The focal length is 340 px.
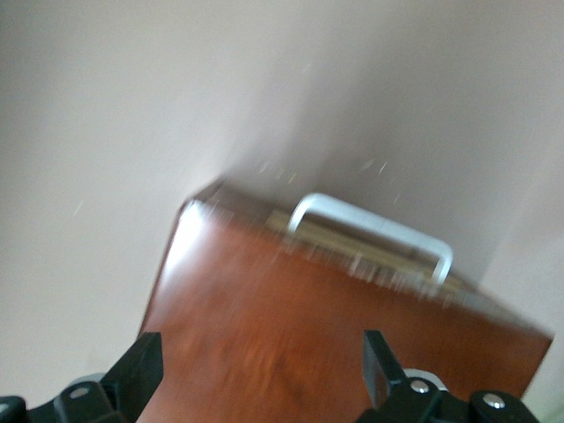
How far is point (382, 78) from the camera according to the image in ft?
1.472

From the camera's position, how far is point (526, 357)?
301 mm

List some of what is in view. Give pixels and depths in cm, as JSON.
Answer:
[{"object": "drawer", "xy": [352, 256], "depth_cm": 29.0}, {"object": "white bar handle", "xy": [374, 222], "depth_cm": 33.4}]

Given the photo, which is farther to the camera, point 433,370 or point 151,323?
point 433,370

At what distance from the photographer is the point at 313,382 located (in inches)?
11.40

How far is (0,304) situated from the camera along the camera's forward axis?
47.1cm

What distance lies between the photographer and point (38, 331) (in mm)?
482

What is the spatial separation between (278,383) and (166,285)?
12.6cm

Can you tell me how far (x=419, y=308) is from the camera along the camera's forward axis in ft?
0.931

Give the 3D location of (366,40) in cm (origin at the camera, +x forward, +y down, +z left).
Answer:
(43.7, -22.6, -10.5)

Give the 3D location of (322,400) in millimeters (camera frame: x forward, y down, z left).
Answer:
(294, 160, -33)

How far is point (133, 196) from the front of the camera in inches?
17.94

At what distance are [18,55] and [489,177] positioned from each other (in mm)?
636

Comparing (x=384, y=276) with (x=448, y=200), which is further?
(x=448, y=200)

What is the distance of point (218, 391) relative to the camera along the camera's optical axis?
0.285 meters

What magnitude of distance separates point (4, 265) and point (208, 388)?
0.371 m

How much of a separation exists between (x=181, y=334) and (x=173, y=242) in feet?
0.249

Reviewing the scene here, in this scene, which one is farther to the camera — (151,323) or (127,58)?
(127,58)
